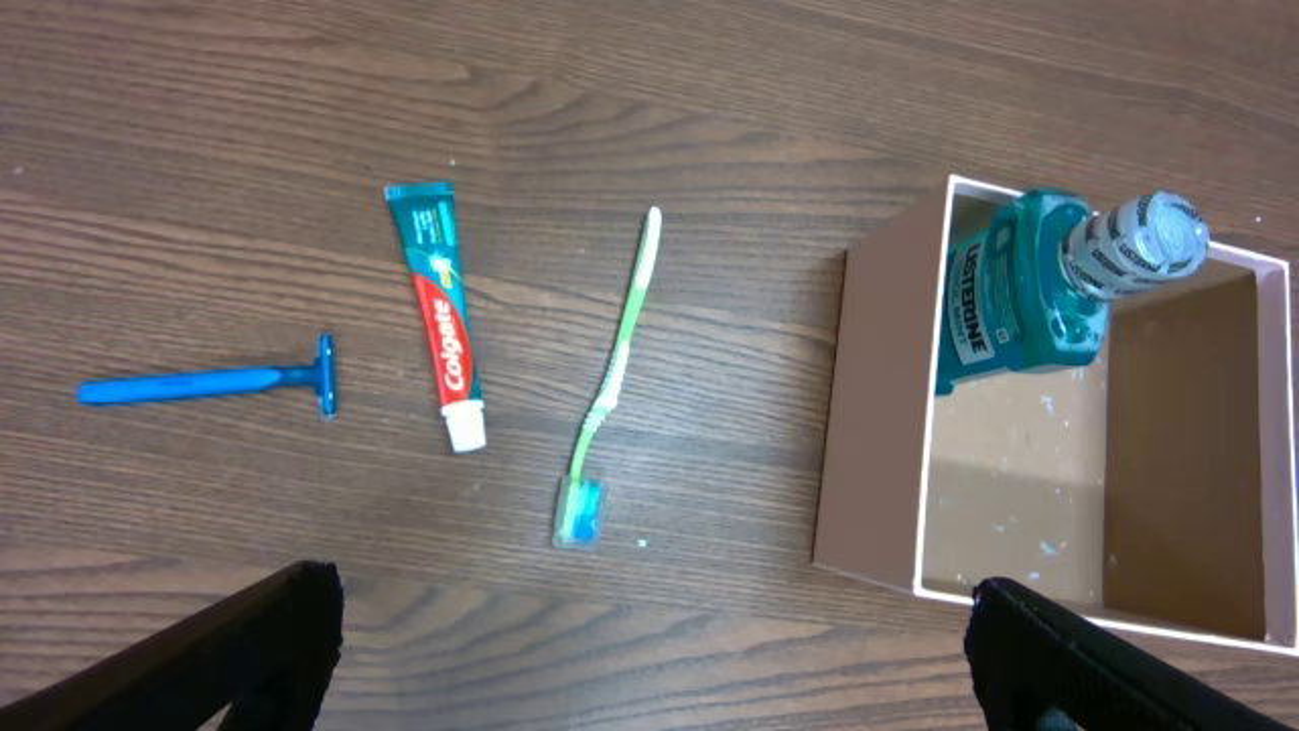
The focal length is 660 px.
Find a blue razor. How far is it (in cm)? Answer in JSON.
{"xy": [232, 382], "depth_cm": 31.0}
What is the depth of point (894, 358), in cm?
31.5
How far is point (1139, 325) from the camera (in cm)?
39.7
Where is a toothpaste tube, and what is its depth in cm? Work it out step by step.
Position in the image: (421, 202)
Endpoints: (418, 184), (455, 451)
Size in the image = √((455 − 418)² + (451 − 184)²) = 270 px
Actual size ≈ 14.3 cm
Depth = focal length × actual size ÷ size in the image = 660 × 14.3 ÷ 270 = 35.0 cm
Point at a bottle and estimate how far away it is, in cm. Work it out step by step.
Position in the image: (1058, 260)
Endpoints: (1048, 192), (1083, 365)
Size in the image = √((1083 − 1048)² + (365 − 192)²) = 177 px
Actual size ≈ 7.2 cm
Depth = focal length × actual size ÷ size in the image = 660 × 7.2 ÷ 177 = 26.8 cm
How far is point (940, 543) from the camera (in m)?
0.374
